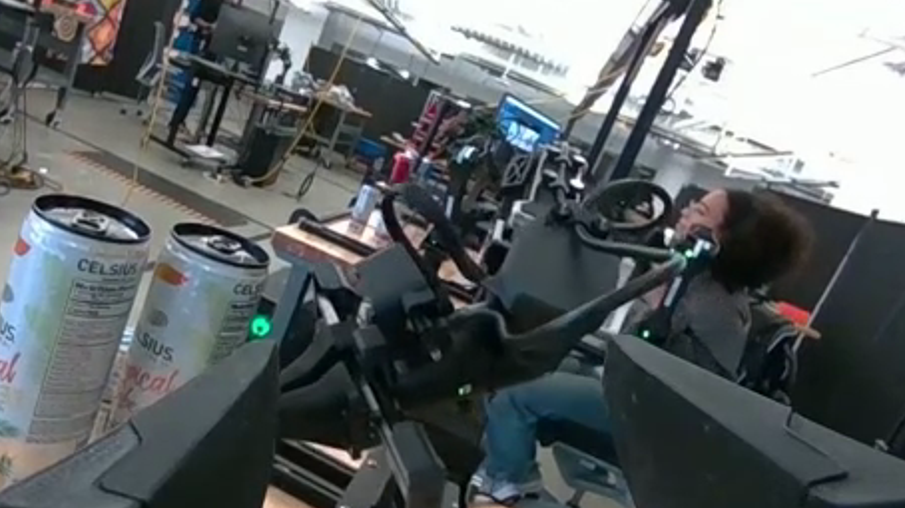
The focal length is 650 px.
- lateral delta fingertips to the tall can at pixel (82, 248)
Roughly is fine.
- left: 14 cm
- How far in front of the tool tip does the tall can at pixel (82, 248) sit along the approach axis, ignoring sideways offset? Roughly is fine.
- 17 cm
